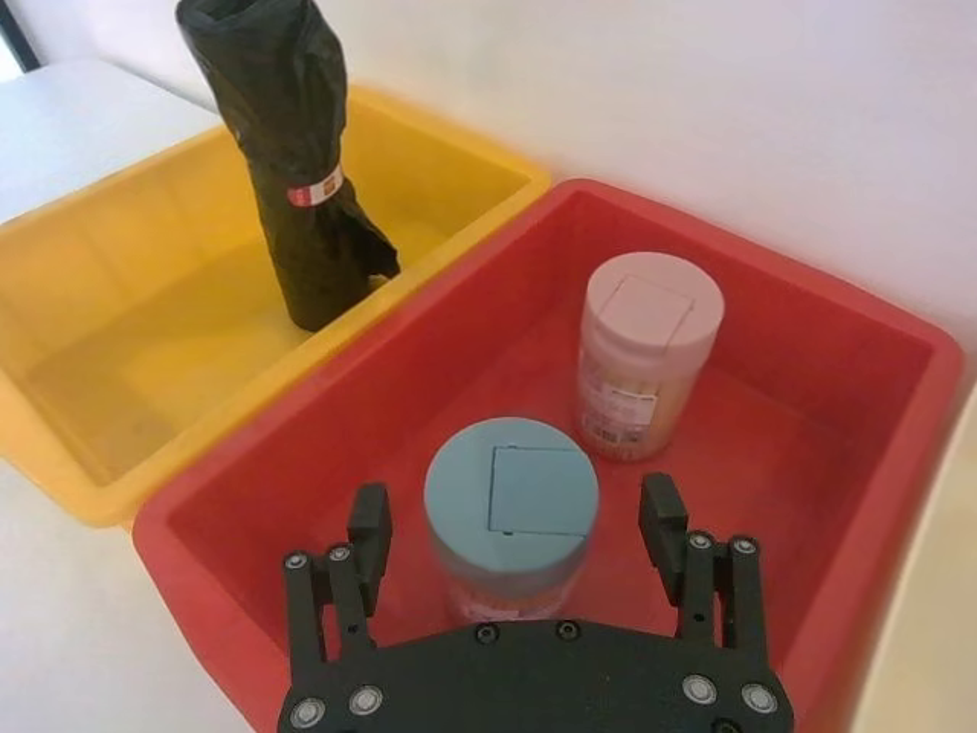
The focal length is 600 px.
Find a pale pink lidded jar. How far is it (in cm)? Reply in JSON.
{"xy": [646, 355], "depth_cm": 20.9}
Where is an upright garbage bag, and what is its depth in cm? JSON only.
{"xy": [289, 174], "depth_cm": 24.3}
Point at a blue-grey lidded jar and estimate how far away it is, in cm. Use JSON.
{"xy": [510, 513], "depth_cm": 16.3}
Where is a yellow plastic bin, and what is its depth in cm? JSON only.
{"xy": [138, 304], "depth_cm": 33.4}
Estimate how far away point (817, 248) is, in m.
0.259
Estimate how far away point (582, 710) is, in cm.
9.5
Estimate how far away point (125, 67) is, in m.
0.549
